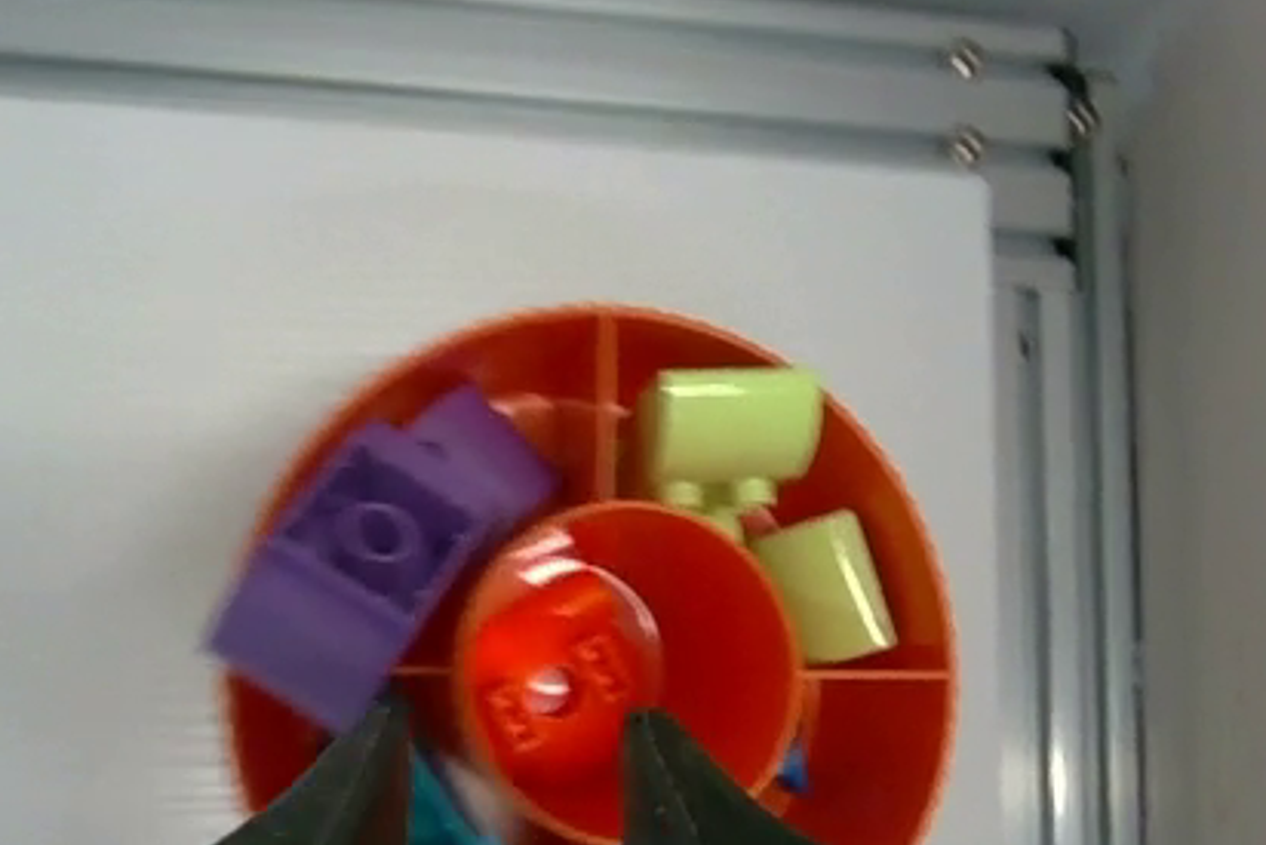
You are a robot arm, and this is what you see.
To touch the red brick at (560, 668) and then the purple brick at (367, 557), should the gripper travel to the right or left?
Answer: left
Seen from the reverse side of a transparent slide of this photo, which side of the red brick at (560, 668) is the purple brick at (367, 557) on: right or left?
Answer: right
